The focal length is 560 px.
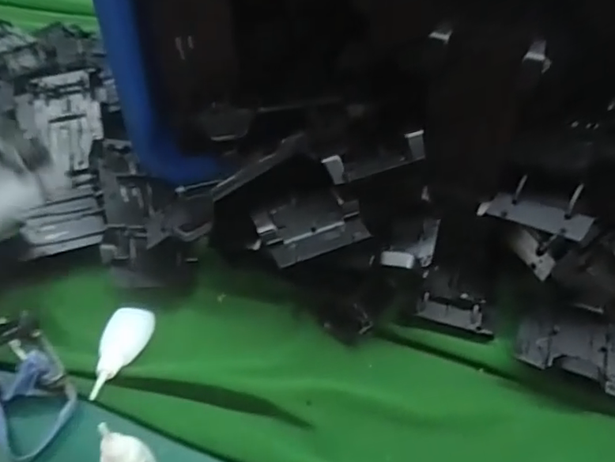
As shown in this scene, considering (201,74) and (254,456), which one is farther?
(201,74)

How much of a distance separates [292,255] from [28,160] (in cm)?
18.4

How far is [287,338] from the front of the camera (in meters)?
0.467

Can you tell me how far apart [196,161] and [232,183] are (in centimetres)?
10.9

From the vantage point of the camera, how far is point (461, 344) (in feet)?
1.480

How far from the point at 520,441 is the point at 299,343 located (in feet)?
0.586

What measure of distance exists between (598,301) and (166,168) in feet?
1.350

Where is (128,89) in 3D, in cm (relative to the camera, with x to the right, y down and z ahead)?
(-16.3, -12.8, 51.1)

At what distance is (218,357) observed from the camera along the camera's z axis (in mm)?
454

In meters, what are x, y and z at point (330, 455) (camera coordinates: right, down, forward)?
(0.016, 0.157, 0.394)

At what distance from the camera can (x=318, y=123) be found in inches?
18.15

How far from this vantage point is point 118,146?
0.571 meters

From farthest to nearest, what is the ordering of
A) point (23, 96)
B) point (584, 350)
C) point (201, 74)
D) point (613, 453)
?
1. point (23, 96)
2. point (201, 74)
3. point (584, 350)
4. point (613, 453)

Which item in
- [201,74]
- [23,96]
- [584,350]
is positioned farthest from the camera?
[23,96]

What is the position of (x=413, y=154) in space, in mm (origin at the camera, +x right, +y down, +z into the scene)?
(81, -58, 427)

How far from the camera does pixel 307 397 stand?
42.3 cm

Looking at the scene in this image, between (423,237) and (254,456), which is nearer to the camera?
(254,456)

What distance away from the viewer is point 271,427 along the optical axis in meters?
0.412

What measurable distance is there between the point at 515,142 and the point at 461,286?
12.6cm

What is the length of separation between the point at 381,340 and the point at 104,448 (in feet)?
0.728

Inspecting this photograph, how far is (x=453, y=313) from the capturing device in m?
0.456

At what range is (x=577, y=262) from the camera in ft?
1.510
